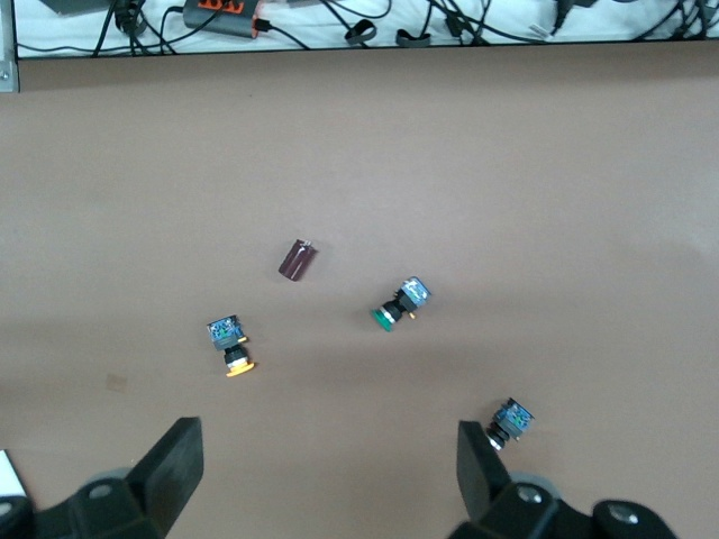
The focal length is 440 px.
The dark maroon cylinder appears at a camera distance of 576 millimeters.
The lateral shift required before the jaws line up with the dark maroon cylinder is 67 millimeters left.
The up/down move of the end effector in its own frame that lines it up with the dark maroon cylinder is 32 millimeters up.
